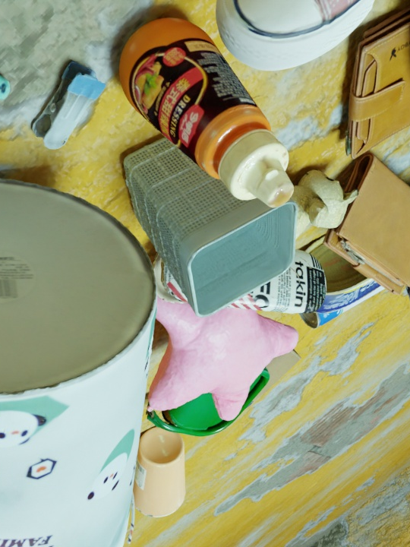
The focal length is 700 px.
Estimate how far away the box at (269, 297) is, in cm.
64.7
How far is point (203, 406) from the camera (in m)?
0.792
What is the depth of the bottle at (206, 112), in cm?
42.3
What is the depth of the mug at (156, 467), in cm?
92.8
